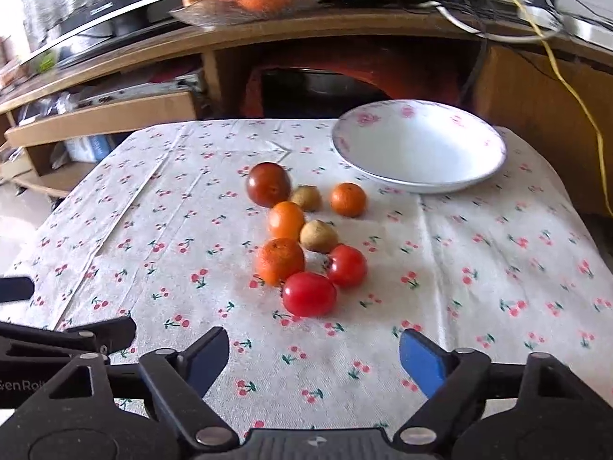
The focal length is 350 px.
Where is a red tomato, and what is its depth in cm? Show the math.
Location: (307, 294)
Endpoints: (281, 294), (336, 294)
Span in pixels = 336 − 281 = 55 px
Actual span ≈ 3.6 cm
Depth = focal length × actual span / span in pixels = 350 × 3.6 / 55 = 22.9 cm
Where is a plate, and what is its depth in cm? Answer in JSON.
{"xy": [412, 146], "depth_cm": 36.9}
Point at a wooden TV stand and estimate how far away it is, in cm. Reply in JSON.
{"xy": [514, 76], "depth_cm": 37.7}
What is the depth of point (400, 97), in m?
0.48
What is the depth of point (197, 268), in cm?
26.8
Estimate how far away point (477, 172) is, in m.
0.32
